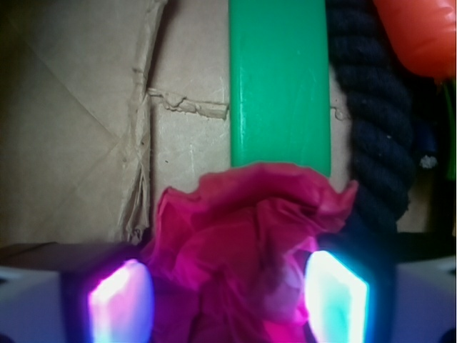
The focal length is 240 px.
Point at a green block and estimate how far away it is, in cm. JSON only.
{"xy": [280, 99], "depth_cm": 7.0}
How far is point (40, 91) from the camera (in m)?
0.082
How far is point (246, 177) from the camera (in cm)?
6.9
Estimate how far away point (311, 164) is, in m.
0.070
